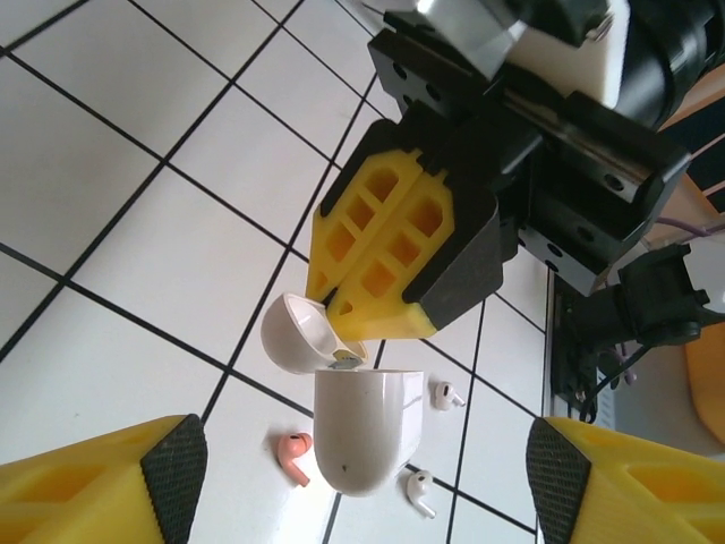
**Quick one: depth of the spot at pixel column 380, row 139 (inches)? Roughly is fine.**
6

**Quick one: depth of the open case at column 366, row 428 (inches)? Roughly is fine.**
4

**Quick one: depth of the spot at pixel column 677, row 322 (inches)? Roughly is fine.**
16

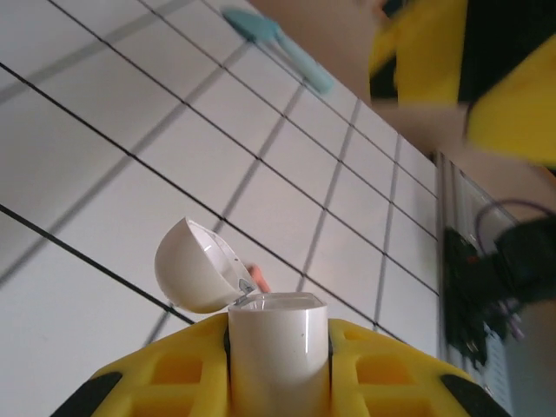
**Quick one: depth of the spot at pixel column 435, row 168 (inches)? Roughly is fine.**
25

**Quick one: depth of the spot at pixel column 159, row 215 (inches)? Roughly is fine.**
12

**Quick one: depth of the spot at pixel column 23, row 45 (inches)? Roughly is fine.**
12

